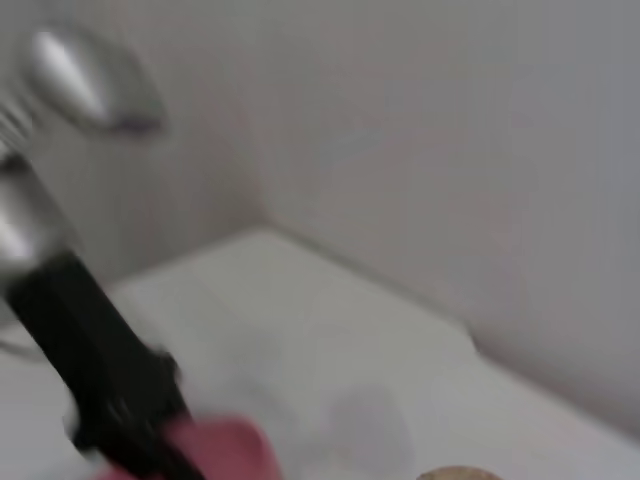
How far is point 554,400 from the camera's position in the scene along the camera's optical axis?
485 millimetres

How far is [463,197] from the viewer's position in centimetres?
51.5

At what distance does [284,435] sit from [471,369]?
0.171m

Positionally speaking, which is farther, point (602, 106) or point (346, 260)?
point (346, 260)

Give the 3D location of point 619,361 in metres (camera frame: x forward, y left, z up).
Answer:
(0.446, -0.213, -0.088)

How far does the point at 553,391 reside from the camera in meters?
0.494

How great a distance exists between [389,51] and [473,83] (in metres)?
0.089

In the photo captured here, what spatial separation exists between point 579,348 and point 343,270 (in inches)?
11.88

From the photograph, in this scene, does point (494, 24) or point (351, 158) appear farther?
point (351, 158)

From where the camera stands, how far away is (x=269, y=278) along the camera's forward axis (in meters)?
0.733

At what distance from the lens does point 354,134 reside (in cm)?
60.5

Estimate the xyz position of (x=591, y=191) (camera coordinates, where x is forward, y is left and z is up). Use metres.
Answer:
(0.421, -0.182, 0.034)

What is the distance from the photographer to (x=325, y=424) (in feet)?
1.622

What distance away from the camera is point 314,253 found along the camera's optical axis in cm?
75.6

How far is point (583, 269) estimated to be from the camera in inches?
17.59

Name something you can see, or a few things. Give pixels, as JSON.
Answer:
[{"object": "pastry", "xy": [455, 474]}]

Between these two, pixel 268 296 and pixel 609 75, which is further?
pixel 268 296

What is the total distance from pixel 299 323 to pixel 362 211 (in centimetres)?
13.4
